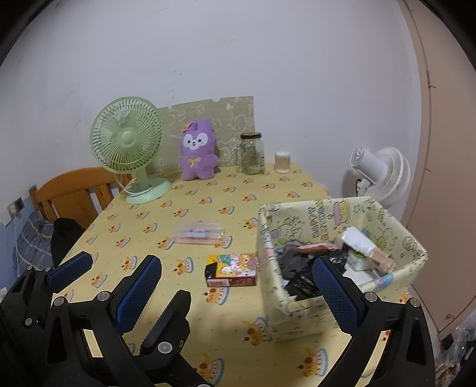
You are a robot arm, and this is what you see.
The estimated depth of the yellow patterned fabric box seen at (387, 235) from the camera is 19.9 cm.
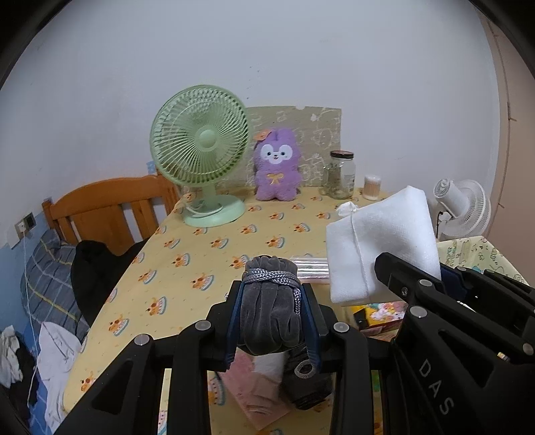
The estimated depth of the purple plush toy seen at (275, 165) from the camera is 56.4 cm.
